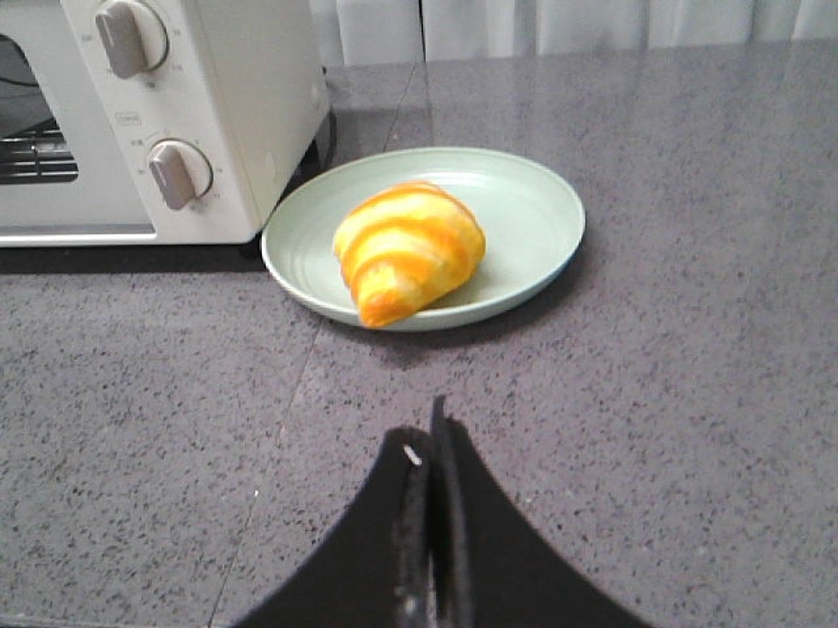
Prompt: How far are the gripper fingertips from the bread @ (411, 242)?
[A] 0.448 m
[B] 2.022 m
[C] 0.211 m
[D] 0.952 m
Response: [C]

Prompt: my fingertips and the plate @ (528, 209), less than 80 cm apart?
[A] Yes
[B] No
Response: [A]

